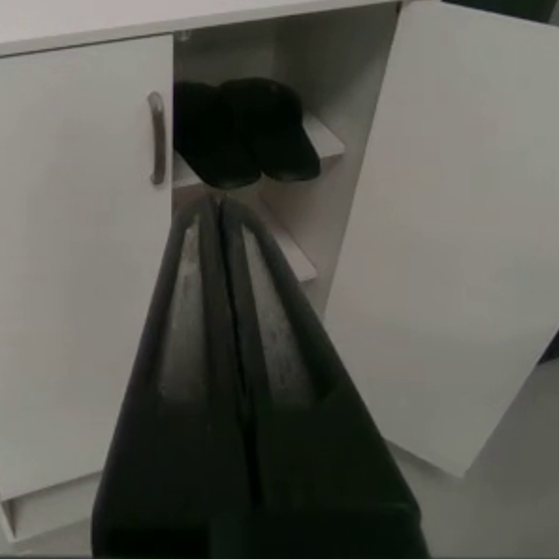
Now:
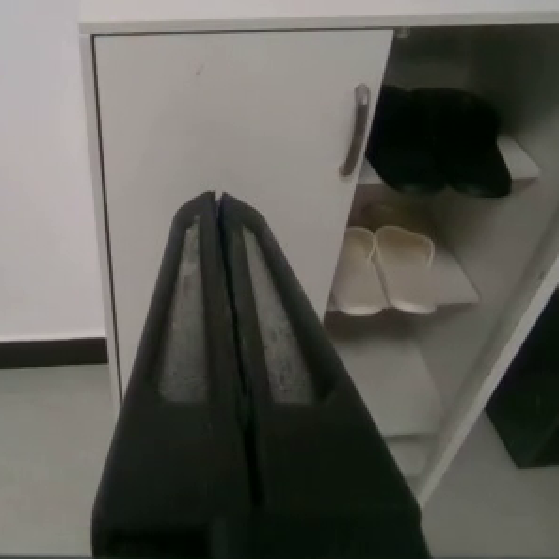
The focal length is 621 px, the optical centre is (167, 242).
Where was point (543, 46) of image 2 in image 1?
[326, 29]
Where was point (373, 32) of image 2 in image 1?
[152, 39]
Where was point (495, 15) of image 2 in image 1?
[265, 10]
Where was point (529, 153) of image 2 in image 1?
[334, 131]
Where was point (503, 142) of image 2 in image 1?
[308, 124]
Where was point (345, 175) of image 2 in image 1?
[157, 184]
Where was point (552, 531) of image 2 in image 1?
[419, 471]
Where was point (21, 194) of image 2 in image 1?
out of view
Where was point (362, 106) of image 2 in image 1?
[158, 113]
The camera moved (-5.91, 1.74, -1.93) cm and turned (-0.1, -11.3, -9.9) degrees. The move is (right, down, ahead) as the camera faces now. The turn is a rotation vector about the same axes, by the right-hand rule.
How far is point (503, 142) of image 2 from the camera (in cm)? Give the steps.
Same point in image 1: (308, 124)
Lens distortion: small
Corrected for the turn = (308, 124) rotated by (0.1, 11.3, 9.9) degrees = (464, 153)
Shift in x = 464 − 503 = -39 px
Pixels from centre = 464 − 167 = 297 px
Depth = (focal length × move right − pixels from centre × move ahead) / shift = (621 × (-5.91) − 297 × (-1.93)) / (-39) = (-3670.11 − (-573.21)) / (-39) = -3096.9 / (-39) = 79.4 cm
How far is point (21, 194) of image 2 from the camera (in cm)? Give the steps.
Same point in image 1: out of view, so can't triangulate
Estimated depth ≈ 96.4 cm
